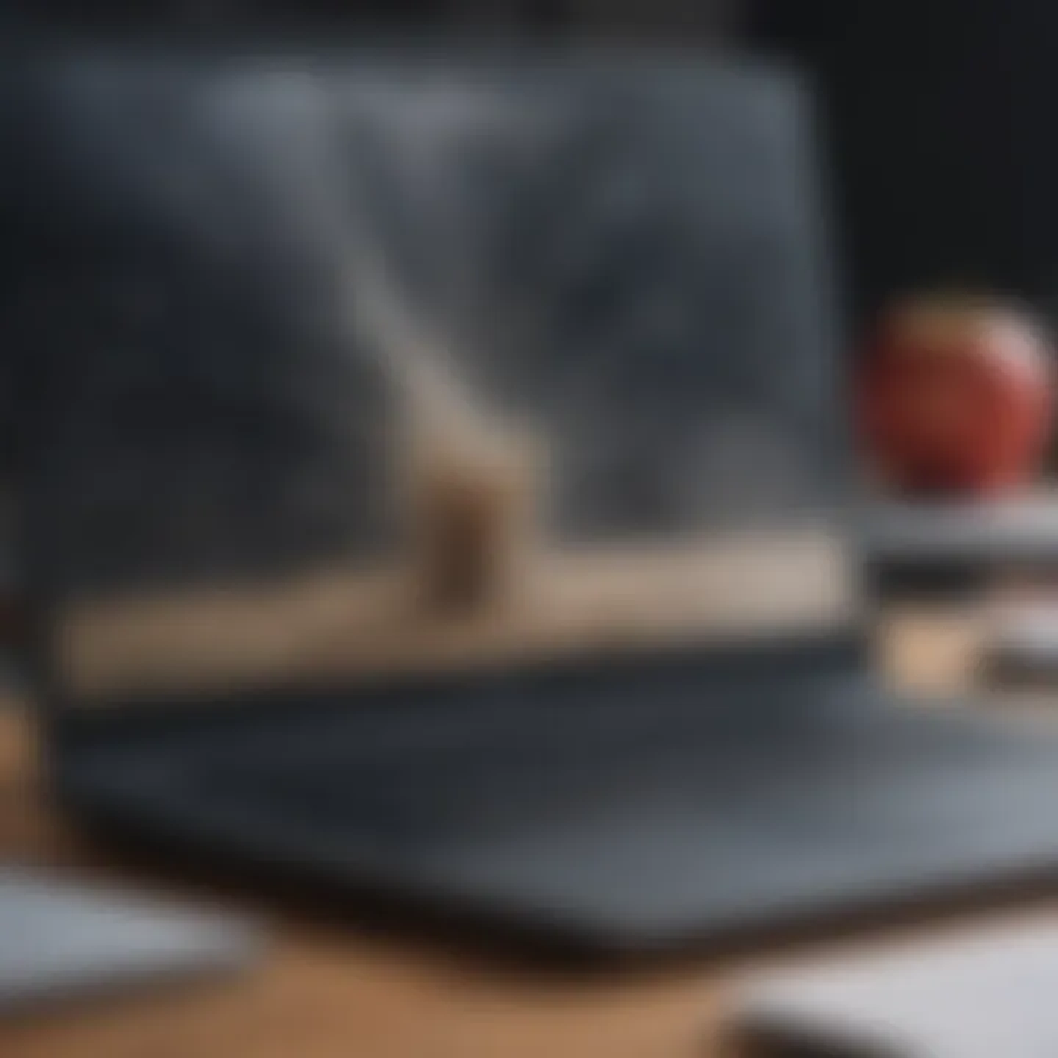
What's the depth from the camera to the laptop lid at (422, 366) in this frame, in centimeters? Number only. 128.7
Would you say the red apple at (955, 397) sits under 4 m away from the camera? yes
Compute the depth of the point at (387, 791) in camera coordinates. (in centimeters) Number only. 117.1
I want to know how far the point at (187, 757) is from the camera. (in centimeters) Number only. 121.0
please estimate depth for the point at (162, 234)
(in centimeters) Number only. 124.3
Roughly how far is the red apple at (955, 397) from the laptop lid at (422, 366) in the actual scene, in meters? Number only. 0.515
